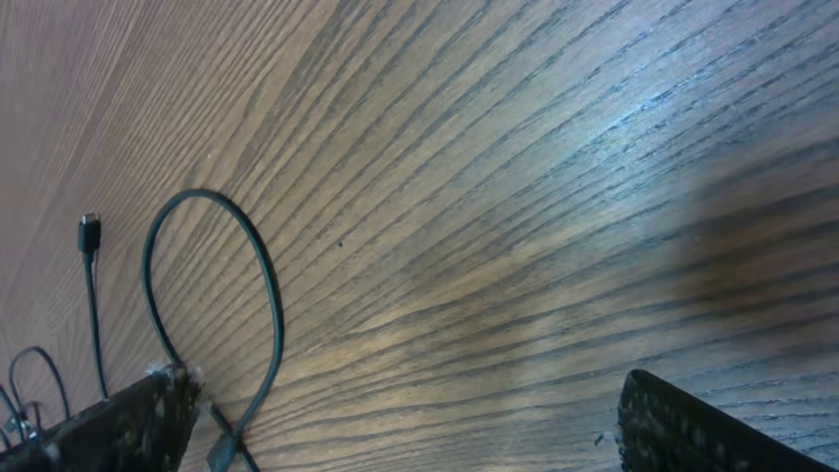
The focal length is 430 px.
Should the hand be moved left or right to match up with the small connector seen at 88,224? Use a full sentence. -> Relative to the end effector, the small connector seen at 88,224 falls on the left.
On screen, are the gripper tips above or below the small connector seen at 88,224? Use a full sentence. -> In the photo, the gripper tips are below the small connector seen at 88,224.
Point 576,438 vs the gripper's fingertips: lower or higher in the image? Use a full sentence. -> Point 576,438 is lower in the image.
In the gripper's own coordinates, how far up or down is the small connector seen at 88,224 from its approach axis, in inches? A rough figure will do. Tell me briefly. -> You'd move 2 inches down.
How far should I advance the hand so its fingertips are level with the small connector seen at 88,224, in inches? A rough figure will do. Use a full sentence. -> Only counting the approach direction, the small connector seen at 88,224 is forward of the fingertip plane by 8 inches.
